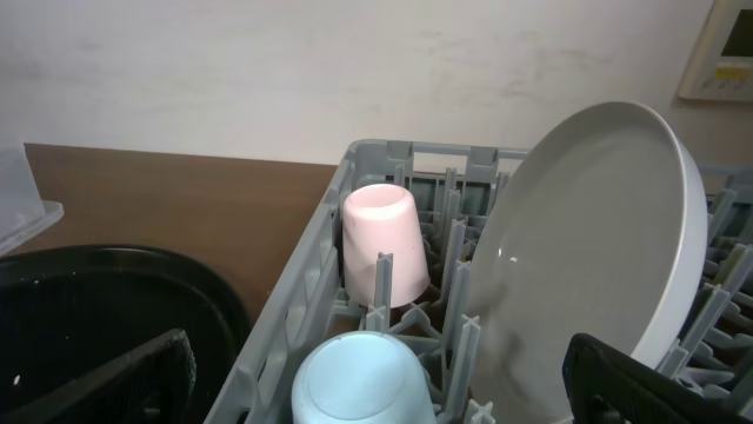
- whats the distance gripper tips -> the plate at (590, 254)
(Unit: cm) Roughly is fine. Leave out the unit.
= 17
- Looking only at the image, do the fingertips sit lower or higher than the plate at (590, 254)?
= lower
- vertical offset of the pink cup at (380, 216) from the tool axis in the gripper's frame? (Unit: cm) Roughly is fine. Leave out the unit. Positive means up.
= -5
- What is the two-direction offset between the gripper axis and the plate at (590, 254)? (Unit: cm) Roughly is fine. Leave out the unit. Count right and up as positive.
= (12, -4)
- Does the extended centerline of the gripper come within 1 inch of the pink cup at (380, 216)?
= no
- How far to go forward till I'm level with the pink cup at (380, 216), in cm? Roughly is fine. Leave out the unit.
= 19
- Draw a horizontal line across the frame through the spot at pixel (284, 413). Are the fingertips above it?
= yes
